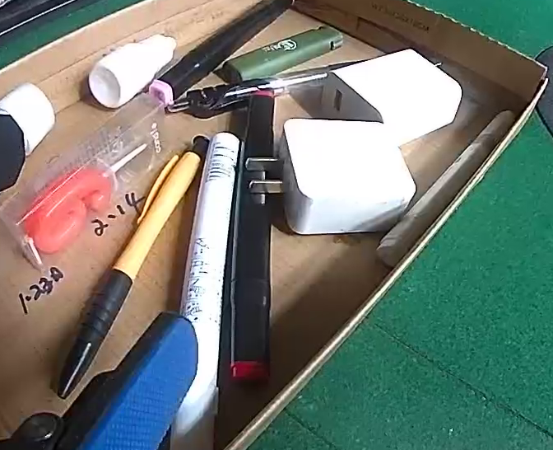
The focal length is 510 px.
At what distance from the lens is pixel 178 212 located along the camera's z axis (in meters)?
0.216

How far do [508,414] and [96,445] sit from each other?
14.7 cm

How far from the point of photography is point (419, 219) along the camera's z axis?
20.8 centimetres

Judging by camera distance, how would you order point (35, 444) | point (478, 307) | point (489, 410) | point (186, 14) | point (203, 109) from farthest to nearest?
point (186, 14)
point (203, 109)
point (478, 307)
point (489, 410)
point (35, 444)

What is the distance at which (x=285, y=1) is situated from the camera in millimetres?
325

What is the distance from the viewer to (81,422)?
7.9 centimetres

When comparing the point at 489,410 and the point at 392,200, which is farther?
the point at 392,200

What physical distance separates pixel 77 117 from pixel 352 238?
16.0 centimetres

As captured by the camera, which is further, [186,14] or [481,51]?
[186,14]

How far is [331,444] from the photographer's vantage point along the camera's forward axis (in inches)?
6.31

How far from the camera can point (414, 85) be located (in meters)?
0.239

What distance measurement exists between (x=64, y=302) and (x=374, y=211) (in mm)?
130

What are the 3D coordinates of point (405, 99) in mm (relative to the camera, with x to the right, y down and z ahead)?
(61, -60, 231)

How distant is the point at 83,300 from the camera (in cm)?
18.9

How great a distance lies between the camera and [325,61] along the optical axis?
29.2 centimetres

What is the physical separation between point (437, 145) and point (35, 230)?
0.195 m

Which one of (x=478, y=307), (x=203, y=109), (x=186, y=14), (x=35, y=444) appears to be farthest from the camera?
(x=186, y=14)

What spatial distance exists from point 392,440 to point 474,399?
35mm

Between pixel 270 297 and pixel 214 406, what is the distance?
0.046m

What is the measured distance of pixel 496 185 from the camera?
0.778 feet

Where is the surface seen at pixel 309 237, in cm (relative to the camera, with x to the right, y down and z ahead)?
(1.3, 0.5, 21.1)

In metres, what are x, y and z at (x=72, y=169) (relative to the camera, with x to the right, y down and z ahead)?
(-0.091, -0.021, 0.210)

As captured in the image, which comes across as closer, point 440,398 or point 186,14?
point 440,398
